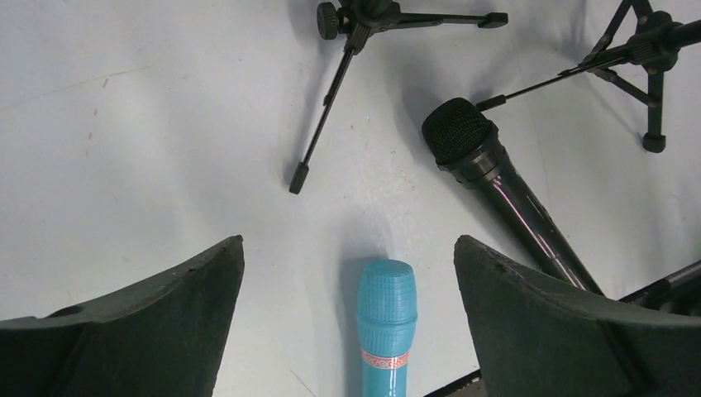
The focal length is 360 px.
Input: What lateral offset separates the tripod seen at (x=663, y=36) from the gripper's fingertips?
[1] 216 millimetres right [2] 216 millimetres left
Output: 1
Input: Can you confirm the jaws are lined up with the black microphone seen at (x=460, y=136) to within 40 millimetres?
[1] Yes [2] No
Output: 2
Input: What's the along-axis gap between the gripper tips and the tripod seen at (x=663, y=36)?
[1] 298 millimetres [2] 160 millimetres [3] 1027 millimetres [4] 553 millimetres
Output: 2
Input: The black microphone seen at (x=460, y=136) is how far from the camera?
[1] 244 millimetres [2] 57 millimetres [3] 118 millimetres [4] 28 millimetres
Output: 1
